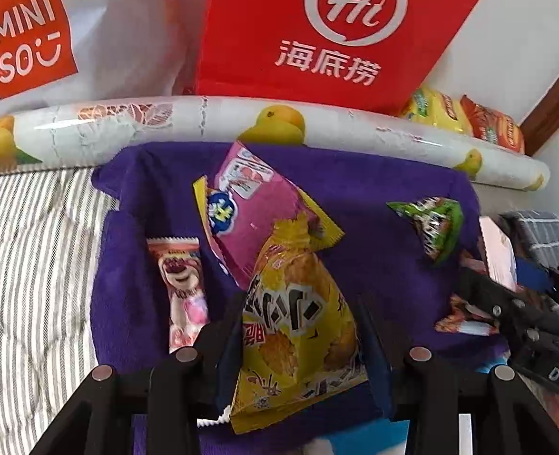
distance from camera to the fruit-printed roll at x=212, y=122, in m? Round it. 0.20 m.
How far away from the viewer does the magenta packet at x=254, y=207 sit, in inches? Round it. 6 in.
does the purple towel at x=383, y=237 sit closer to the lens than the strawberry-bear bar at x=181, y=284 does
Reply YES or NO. NO.
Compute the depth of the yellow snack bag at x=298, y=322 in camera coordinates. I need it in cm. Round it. 9 cm.
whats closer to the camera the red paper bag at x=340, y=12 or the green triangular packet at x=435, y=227 The red paper bag.
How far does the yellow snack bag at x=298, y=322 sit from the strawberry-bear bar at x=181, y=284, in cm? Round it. 10 cm.
